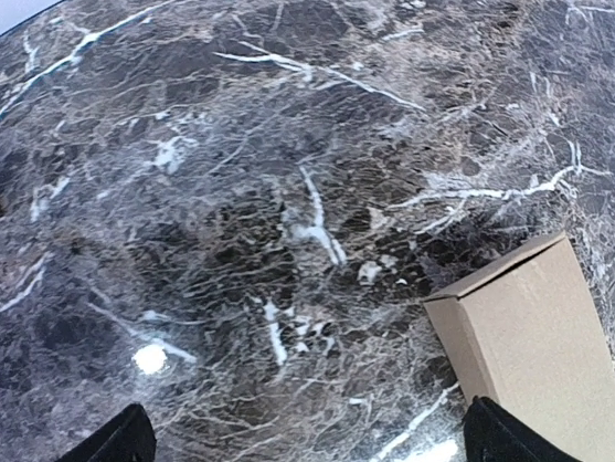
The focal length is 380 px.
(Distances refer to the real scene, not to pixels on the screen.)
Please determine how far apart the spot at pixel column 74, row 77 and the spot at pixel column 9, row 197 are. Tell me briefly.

roughly 0.117 meters

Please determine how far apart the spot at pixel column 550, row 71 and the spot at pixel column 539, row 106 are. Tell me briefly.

roughly 0.056 meters

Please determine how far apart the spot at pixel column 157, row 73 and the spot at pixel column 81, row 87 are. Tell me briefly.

roughly 0.072 meters

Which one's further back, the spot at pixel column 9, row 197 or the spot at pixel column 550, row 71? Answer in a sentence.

I'd go with the spot at pixel column 550, row 71.

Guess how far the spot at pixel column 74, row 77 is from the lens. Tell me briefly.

Roughly 0.269 meters from the viewpoint.

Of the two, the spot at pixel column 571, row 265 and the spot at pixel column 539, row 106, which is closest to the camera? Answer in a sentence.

It looks like the spot at pixel column 571, row 265 is nearer.

